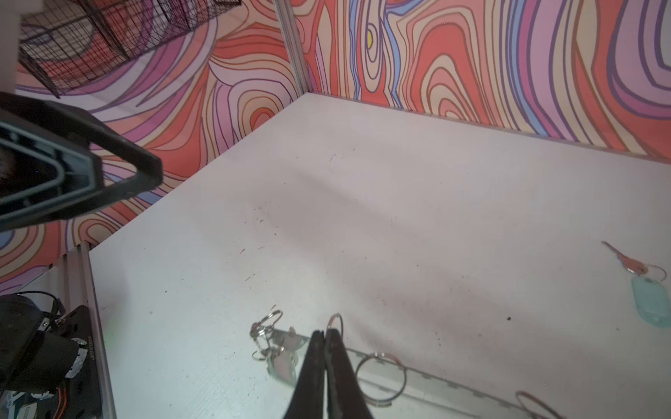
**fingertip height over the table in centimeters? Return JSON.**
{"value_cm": 20.5}

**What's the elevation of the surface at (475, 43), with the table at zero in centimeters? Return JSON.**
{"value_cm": 12.1}

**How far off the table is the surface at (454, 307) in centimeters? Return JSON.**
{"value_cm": 0.0}

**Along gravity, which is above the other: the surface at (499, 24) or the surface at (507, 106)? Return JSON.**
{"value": "surface at (499, 24)"}

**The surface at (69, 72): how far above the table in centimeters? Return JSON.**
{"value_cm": 26.8}

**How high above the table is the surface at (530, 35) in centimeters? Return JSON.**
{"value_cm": 13.1}

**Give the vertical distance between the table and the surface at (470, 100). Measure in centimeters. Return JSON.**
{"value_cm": 2.4}

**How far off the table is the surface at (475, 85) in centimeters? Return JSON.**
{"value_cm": 5.4}

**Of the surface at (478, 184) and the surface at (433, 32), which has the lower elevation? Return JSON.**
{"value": "surface at (478, 184)"}

